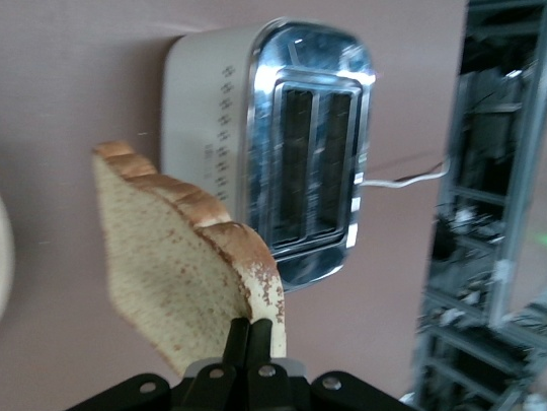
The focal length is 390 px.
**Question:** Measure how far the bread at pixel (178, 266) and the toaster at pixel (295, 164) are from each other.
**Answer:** 191 millimeters

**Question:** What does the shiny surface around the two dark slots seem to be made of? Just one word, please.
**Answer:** Metal

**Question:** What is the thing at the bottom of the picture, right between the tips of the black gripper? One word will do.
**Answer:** Bread

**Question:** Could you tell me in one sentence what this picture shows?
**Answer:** A black gripper holds a slice of bread next to a white and silver two-slot toaster on a pinkish surface, with a cluttered metal frame off to the right.

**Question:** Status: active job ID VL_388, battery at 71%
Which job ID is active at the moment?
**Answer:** The active job ID is VL_388.

